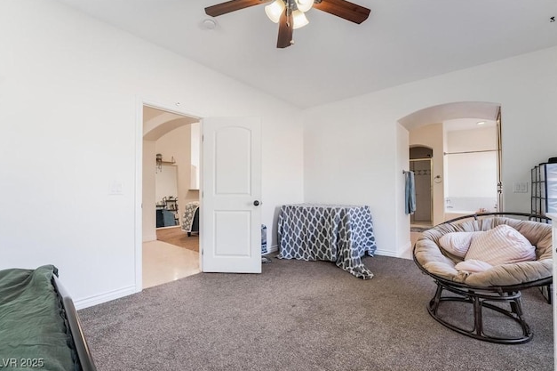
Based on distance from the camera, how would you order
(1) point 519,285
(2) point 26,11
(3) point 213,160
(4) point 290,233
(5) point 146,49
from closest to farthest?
1. (1) point 519,285
2. (2) point 26,11
3. (5) point 146,49
4. (3) point 213,160
5. (4) point 290,233

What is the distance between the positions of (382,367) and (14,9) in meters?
3.61

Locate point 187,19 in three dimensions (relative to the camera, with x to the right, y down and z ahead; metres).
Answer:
(-0.84, -1.54, 2.35)

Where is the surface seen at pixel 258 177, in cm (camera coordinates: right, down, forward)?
(-25, -10, 321)

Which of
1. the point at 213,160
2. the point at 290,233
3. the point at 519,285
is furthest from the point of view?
the point at 290,233

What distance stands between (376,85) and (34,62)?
391 cm

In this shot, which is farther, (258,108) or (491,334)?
(258,108)

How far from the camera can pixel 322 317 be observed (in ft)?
6.81

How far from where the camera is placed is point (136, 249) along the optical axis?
8.54 feet

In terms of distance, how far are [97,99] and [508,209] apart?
4.66m

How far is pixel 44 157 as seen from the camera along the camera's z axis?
206 cm

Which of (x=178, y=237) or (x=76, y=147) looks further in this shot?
(x=178, y=237)

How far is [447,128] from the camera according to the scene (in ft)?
22.2

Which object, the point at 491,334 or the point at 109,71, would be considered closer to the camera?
the point at 491,334

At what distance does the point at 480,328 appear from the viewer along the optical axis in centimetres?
178

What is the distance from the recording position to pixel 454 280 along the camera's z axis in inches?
68.9

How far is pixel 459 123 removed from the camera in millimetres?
6207

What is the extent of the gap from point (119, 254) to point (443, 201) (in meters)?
7.03

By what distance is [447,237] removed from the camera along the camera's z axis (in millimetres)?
2342

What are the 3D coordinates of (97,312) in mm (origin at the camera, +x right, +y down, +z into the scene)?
(-1539, 1077, 2159)

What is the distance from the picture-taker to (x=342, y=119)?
14.5 ft

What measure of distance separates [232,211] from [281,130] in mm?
1875

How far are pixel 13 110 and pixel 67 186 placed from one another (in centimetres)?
66
